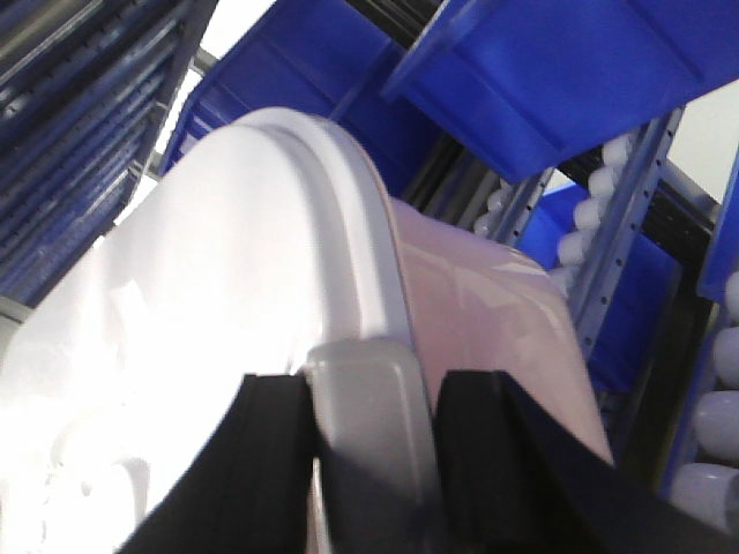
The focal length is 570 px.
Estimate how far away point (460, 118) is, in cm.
55.6
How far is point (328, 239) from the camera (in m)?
0.13
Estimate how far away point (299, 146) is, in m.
0.15
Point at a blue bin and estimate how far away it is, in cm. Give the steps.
Pixel: (532, 81)
Edge pixels: (387, 91), (709, 91)
Apparent size = 709 − 387 = 322 px
Actual size ≈ 28.0 cm
Distance = focal length × actual size / apparent size = 570 × 28.0 / 322 = 49.6 cm
